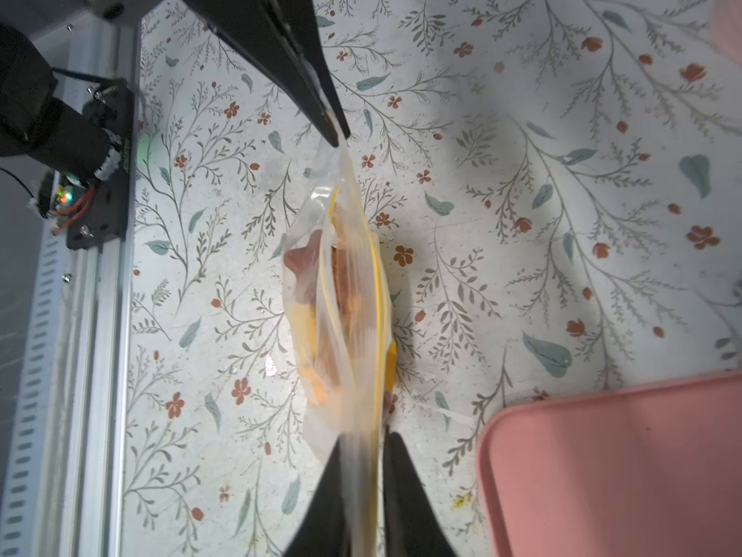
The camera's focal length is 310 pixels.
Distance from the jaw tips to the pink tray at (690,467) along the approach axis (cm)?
roughly 5.1 centimeters
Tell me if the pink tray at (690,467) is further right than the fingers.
yes
